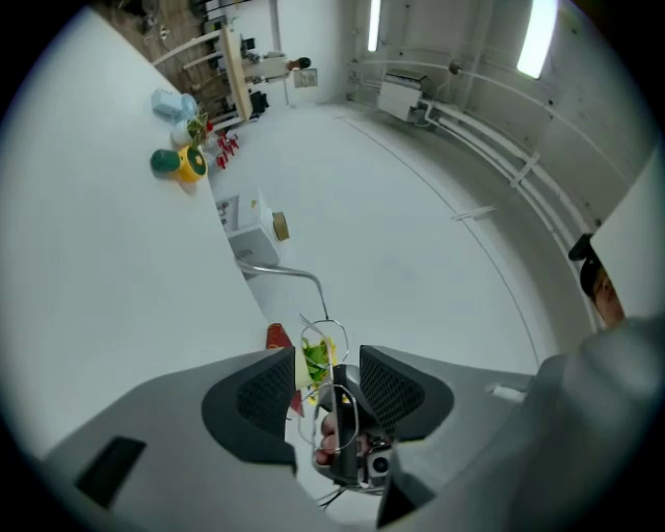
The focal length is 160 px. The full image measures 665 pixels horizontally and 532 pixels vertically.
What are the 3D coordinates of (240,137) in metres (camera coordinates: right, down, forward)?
(-1.607, -2.264, 2.060)

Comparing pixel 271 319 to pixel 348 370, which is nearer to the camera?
pixel 348 370

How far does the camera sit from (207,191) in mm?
351

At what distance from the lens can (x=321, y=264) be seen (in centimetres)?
85.6

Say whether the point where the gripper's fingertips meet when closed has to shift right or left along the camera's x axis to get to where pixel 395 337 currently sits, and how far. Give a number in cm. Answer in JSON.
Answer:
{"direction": "right", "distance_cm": 28.5}

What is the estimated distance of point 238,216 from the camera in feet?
2.050

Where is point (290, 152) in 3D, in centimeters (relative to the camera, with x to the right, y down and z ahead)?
(-48.3, -132.2, 154.9)

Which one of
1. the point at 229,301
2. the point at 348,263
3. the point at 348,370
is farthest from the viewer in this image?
the point at 348,263

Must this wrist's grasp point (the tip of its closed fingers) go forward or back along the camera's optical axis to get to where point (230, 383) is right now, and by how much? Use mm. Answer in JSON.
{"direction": "back", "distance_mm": 57}

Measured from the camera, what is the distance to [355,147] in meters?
1.585

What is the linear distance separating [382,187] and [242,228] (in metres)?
1.099

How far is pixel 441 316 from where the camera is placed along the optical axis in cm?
69.5

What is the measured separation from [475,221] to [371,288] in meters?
1.125

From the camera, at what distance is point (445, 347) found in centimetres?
62.2

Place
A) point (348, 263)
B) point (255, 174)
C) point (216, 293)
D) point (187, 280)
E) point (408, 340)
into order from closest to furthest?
point (187, 280)
point (216, 293)
point (408, 340)
point (348, 263)
point (255, 174)

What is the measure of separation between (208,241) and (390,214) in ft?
3.410

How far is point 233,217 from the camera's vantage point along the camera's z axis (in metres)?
0.625

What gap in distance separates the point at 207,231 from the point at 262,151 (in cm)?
196.7

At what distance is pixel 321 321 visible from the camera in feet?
2.322

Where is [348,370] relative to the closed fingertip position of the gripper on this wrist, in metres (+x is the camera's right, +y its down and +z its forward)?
(0.008, 0.051, 0.030)

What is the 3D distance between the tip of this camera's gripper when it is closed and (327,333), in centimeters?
63.3

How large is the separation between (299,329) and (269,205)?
92.2cm

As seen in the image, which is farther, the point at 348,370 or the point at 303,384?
the point at 303,384

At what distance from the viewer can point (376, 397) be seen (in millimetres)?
87

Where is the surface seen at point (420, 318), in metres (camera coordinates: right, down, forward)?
(0.437, 0.259, 0.700)

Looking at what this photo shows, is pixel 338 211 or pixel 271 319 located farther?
pixel 338 211

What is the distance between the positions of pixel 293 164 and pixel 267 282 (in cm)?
125.0
